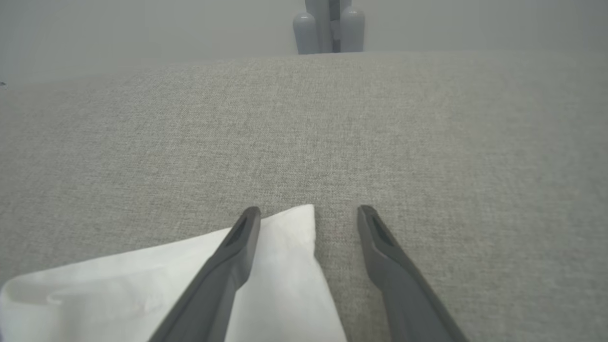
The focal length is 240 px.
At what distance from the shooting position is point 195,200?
0.123 m

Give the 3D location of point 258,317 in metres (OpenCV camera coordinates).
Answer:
(-0.017, 0.053, 0.083)

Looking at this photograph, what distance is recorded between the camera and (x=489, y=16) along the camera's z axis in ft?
1.109

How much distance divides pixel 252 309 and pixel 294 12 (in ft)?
1.358

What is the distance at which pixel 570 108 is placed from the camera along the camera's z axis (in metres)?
0.118

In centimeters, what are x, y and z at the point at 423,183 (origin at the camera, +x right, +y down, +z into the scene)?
(5.4, 0.6, 10.9)

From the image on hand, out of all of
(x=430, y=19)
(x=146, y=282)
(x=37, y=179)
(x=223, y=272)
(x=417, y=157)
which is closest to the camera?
(x=223, y=272)

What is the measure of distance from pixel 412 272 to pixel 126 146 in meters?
0.172

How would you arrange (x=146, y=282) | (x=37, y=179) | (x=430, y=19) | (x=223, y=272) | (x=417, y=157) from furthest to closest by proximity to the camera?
(x=430, y=19) > (x=37, y=179) > (x=417, y=157) > (x=146, y=282) > (x=223, y=272)

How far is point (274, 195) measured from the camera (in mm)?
118

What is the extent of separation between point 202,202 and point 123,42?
0.566 metres

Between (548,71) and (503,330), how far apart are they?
0.475 ft

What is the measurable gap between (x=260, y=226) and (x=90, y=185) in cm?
11.3

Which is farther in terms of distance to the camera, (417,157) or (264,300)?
(417,157)

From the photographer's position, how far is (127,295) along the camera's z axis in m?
0.093

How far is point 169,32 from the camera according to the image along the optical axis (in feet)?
1.506

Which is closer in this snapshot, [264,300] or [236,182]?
[264,300]

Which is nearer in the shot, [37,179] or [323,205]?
[323,205]

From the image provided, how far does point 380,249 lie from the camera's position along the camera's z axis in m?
0.081

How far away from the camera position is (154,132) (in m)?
0.156

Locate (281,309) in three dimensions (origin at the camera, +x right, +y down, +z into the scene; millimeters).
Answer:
(-8, 50, 83)

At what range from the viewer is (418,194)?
10.6 centimetres

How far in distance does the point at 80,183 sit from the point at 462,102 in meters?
0.223
